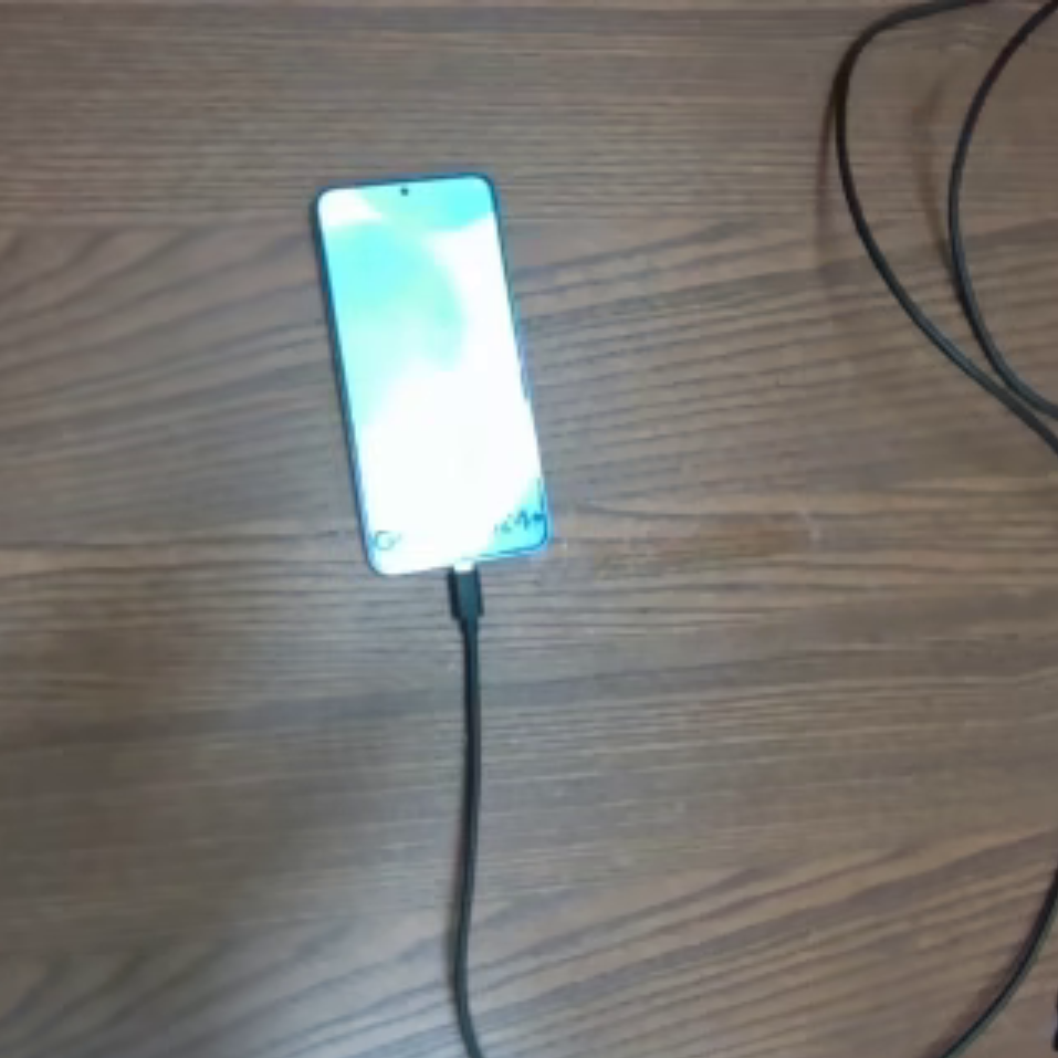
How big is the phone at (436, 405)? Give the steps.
True span: about 15.6 cm
Edges: (402, 180), (461, 560)
Apparent span = sqrt((461 - 402)^2 + (560 - 180)^2) = 385 px
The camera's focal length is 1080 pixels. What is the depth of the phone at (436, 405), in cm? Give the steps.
Distance = focal length * true span / apparent span = 1080 * 15.6 / 385 = 43.8 cm
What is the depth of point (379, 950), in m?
0.44
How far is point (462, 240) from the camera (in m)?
0.44
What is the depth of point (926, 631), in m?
0.49
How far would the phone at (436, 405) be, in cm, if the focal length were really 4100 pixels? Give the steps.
Distance = focal length * true span / apparent span = 4100 * 15.6 / 385 = 166.1 cm
